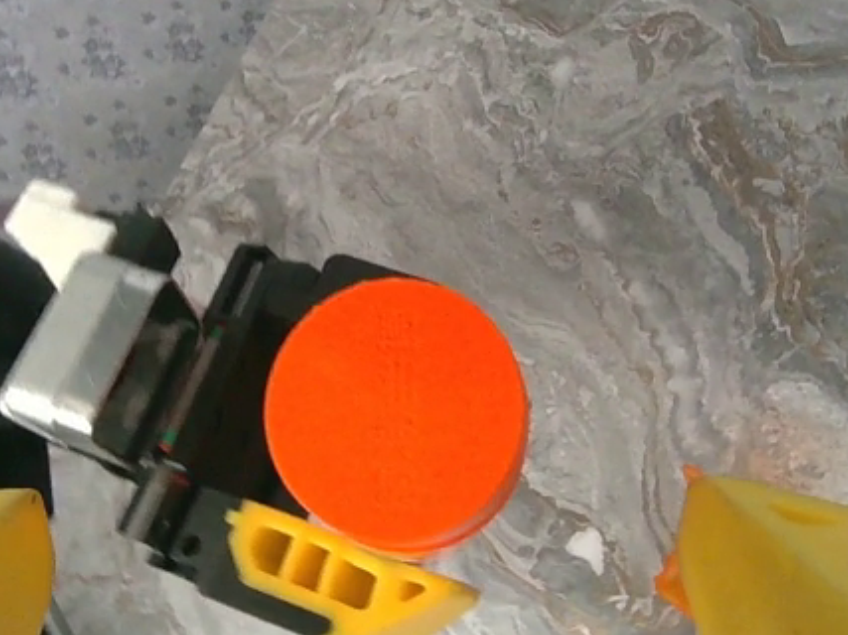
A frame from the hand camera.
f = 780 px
[request] How wide must the gripper open to fit around the orange cap located at (396, 395)?
[reply] roughly 5.0 centimetres
